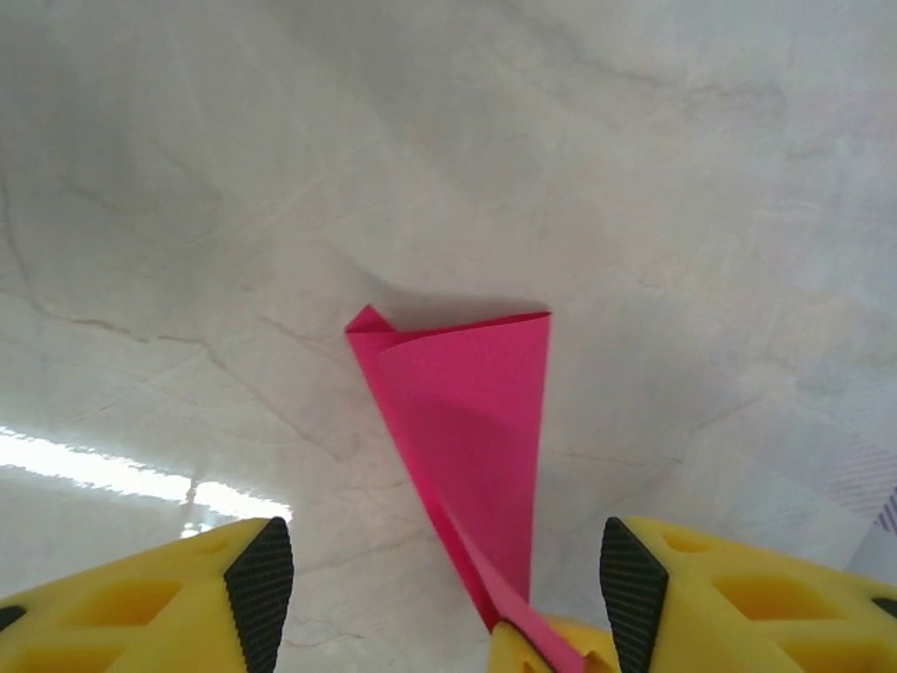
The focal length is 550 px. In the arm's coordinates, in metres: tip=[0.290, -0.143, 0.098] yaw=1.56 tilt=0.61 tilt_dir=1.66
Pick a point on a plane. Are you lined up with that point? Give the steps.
Plane: pixel (470, 421)
Going straight down, the gripper lands at: (277, 375)
Offset right in the image ≈ 0.064 m
Offset up in the image ≈ -0.035 m
Image right, in the arm's axes = (cos(yaw), sin(yaw)) = (cos(1.56), sin(1.56)) = (0.011, 1.000)
Image up, in the arm's axes = (-sin(yaw), cos(yaw)) = (-1.000, 0.011)
Move = offset right * image right + offset up * image up = 0.064 * (0.011, 1.000) + (-0.035) * (-1.000, 0.011) = (0.036, 0.064) m
Goal = tip + move = (0.290, -0.143) + (0.036, 0.064) = (0.326, -0.079) m
Distance to move = sqrt(0.036^2 + 0.064^2) = 0.073 m
Lined up (within 0.02 m)? 0.073 >= 0.02, so no
